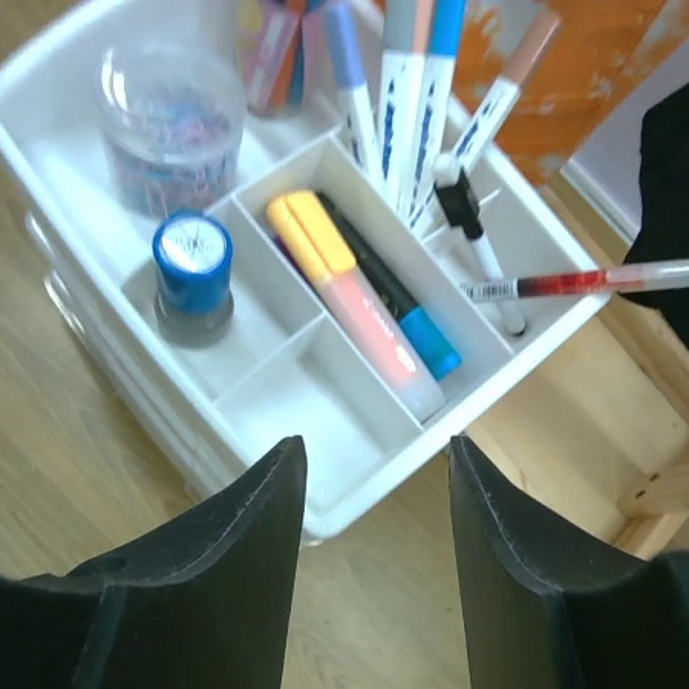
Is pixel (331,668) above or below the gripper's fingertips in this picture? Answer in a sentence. Pixel (331,668) appears below the gripper's fingertips in the picture.
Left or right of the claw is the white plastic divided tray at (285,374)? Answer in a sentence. I'd say left.
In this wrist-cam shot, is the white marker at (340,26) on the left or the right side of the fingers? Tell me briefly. Left, that's it.
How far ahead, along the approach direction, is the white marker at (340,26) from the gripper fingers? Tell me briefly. Around 17.0 cm to go.
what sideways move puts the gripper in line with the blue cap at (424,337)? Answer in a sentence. My estimate is 1.8 cm right.
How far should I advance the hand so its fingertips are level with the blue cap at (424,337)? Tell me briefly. Something like 10.6 cm.
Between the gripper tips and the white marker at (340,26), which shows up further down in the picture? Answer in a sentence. The gripper tips are further down in the picture.
